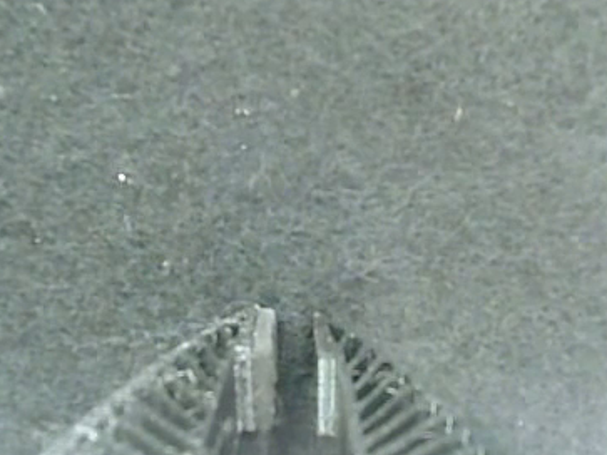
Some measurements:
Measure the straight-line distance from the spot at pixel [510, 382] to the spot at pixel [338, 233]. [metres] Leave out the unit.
0.039

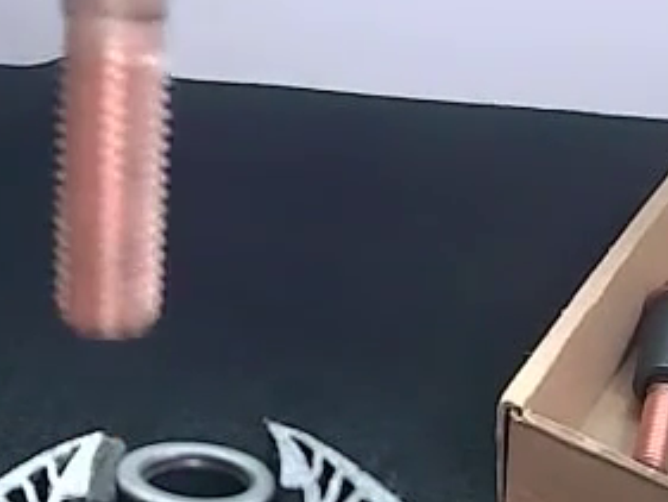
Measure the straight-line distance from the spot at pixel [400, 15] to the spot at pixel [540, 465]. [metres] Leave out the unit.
0.274

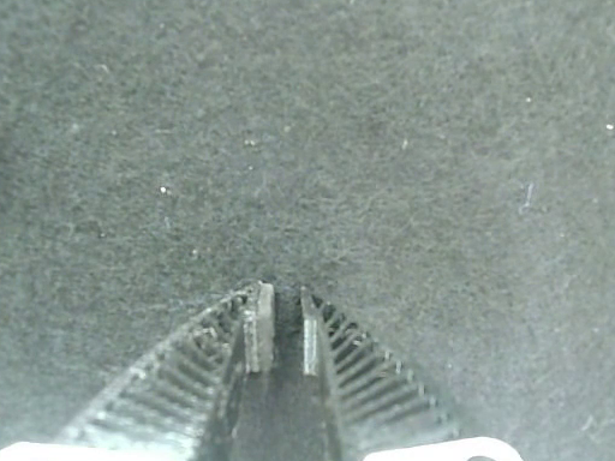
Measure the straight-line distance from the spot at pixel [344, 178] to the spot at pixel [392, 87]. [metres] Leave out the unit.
0.022

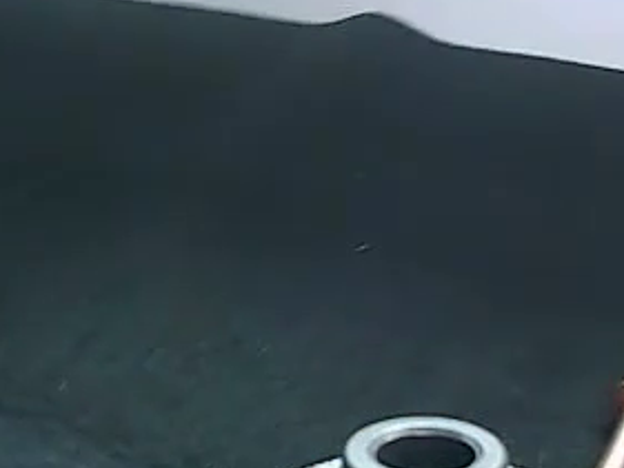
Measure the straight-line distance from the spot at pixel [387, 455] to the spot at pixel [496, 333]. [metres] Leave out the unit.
0.235

